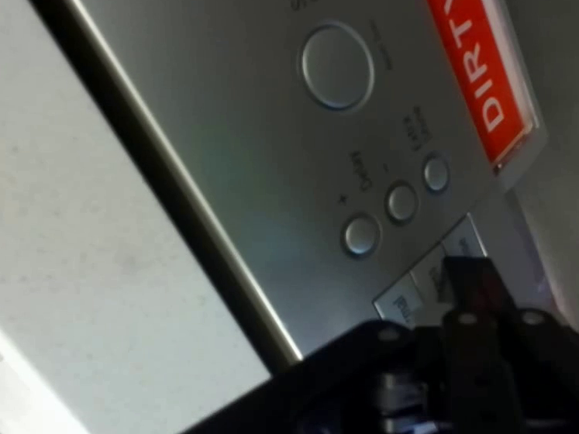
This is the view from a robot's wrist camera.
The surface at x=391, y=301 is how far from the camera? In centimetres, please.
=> The camera is separated from the surface at x=391, y=301 by 15.8 cm.
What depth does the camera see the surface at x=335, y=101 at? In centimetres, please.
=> The z-distance from the camera to the surface at x=335, y=101 is 14.6 cm.
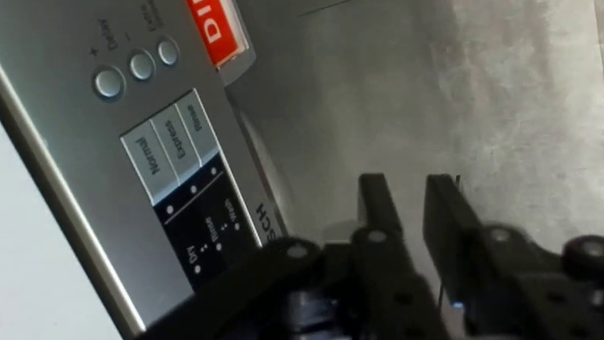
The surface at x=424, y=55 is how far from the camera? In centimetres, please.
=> The camera is separated from the surface at x=424, y=55 by 93.5 cm.
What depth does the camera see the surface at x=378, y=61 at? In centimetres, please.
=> The z-distance from the camera to the surface at x=378, y=61 is 95.5 cm.
